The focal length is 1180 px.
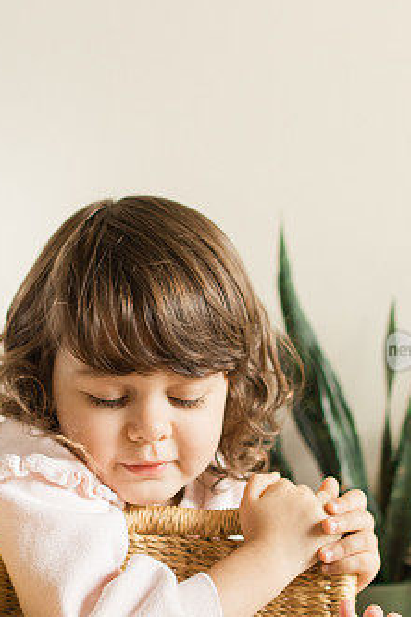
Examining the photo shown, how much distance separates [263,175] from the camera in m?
1.86

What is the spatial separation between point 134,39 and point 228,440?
75 centimetres

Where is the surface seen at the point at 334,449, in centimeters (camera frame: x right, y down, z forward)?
(19, 20, 170)

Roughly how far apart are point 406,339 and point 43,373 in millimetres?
860

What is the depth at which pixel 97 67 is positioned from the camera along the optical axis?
1814 millimetres

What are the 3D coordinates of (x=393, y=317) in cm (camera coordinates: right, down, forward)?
(29, 1, 184)

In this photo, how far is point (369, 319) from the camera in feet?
6.25

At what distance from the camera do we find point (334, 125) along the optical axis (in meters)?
1.88

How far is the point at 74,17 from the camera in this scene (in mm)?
1799

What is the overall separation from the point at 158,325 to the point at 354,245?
864 mm

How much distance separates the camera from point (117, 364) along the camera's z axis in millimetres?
1079

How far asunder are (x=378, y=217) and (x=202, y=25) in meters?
0.41

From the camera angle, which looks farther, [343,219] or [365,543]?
[343,219]

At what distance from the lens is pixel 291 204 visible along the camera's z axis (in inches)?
73.7

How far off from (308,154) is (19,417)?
86 centimetres

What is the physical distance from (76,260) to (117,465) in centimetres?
20

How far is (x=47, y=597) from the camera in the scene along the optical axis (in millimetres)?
991

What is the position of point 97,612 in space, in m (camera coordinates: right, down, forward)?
(-0.09, 0.25, 0.97)

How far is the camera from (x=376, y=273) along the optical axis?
74.8 inches

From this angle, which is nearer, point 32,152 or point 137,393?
point 137,393

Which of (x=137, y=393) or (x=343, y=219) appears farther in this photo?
(x=343, y=219)
